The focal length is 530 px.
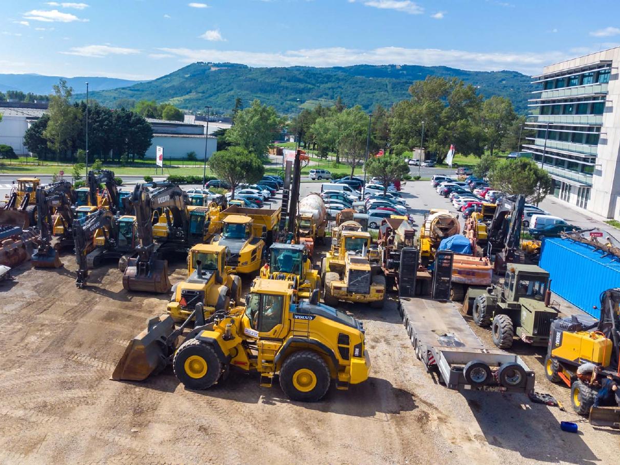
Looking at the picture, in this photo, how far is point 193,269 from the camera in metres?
17.1

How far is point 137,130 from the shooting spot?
6633cm

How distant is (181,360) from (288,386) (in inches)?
92.0

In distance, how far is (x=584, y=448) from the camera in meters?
10.5

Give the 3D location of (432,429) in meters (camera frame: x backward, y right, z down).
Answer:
(-10.68, 2.40, 3.89)

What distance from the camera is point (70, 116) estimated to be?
5717 centimetres

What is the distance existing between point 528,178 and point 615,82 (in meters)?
13.3

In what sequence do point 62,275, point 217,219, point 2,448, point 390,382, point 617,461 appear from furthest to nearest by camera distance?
point 217,219 > point 62,275 > point 390,382 > point 617,461 > point 2,448

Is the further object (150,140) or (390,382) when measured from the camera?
(150,140)

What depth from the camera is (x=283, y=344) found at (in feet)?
36.3

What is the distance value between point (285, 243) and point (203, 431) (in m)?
10.8

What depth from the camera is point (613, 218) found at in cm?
4185

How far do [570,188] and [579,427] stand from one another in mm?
42941

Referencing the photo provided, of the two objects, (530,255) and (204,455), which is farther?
(530,255)

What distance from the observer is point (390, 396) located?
11.9 meters

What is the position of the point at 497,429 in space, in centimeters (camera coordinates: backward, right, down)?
(-1092, 373, 394)

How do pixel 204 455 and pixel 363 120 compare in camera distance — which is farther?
pixel 363 120

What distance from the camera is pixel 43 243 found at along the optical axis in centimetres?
2046

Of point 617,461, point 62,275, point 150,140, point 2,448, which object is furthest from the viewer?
point 150,140

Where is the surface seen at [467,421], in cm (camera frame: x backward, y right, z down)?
(-1110, 321, 387)

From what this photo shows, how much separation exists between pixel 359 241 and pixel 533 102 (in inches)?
2036

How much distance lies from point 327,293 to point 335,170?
176 feet

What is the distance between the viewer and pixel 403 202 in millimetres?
41633
